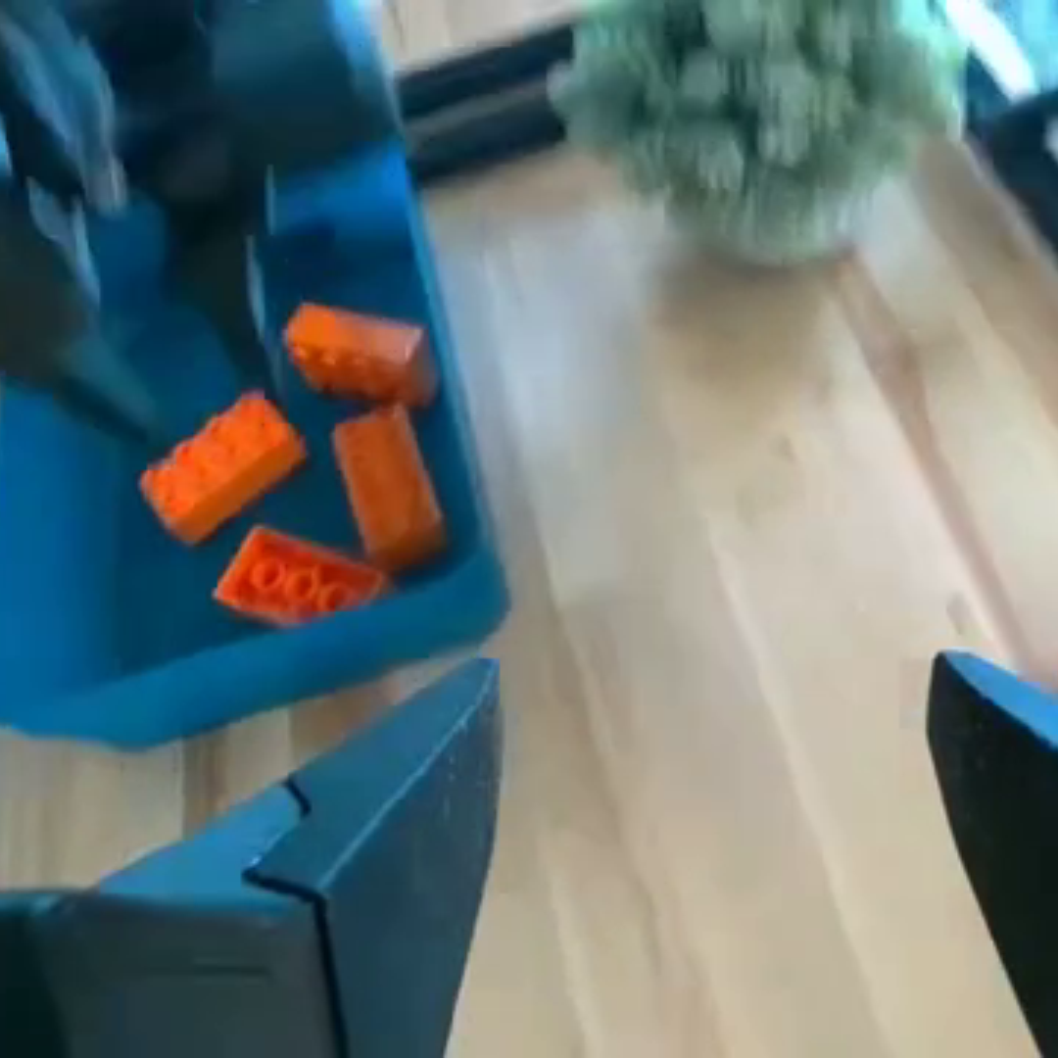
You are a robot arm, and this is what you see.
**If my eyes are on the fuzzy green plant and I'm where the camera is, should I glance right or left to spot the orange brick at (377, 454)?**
left

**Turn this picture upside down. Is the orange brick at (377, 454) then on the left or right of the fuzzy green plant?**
right

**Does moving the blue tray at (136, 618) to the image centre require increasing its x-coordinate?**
yes

